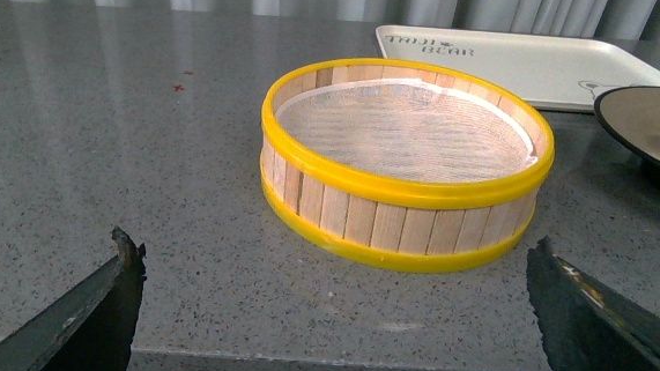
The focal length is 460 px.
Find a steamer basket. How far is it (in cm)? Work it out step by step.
Position in the image: (376, 219)
Edges: (263, 135), (536, 194)
Size in the image = √((536 − 263)² + (194 − 135)²) = 279 px
Physical size ≈ 18.9 cm
Depth = focal length × physical size ÷ size in the image = 460 × 18.9 ÷ 279 = 31.2 cm
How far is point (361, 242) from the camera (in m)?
0.30
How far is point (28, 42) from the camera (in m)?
0.64
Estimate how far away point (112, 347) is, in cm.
8.4
